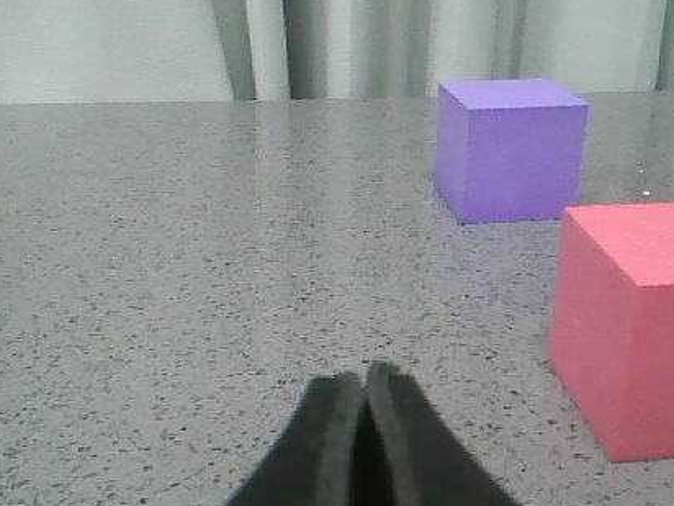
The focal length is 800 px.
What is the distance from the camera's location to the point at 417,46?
2.190ft

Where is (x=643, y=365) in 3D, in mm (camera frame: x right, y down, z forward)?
(86, 32, 225)

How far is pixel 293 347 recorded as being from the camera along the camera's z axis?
0.298 metres

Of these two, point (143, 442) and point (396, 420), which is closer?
point (396, 420)

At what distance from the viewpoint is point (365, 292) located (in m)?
0.338

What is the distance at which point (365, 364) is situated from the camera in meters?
0.289

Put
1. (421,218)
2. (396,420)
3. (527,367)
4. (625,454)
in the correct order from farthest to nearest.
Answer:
1. (421,218)
2. (527,367)
3. (625,454)
4. (396,420)

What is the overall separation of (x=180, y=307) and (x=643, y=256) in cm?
18.2

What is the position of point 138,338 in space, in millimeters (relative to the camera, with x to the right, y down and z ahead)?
(-75, 32, 306)

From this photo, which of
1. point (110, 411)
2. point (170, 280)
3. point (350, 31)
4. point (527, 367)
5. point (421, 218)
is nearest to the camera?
point (110, 411)

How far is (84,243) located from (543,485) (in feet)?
0.822

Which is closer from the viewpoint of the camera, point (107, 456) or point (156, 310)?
point (107, 456)

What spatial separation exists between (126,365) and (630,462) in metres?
0.171

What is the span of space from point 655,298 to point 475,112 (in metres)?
0.184

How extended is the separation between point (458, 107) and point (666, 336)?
203 mm

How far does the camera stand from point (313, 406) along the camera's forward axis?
0.107 m

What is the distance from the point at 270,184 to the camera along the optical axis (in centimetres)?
46.4

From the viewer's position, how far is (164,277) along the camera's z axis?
13.88 inches

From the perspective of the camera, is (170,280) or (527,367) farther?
(170,280)

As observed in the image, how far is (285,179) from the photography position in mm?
470

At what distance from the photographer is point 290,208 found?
1.399 ft

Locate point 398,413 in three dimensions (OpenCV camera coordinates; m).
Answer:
(0.008, 0.021, 0.104)

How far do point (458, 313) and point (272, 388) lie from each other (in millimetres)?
88
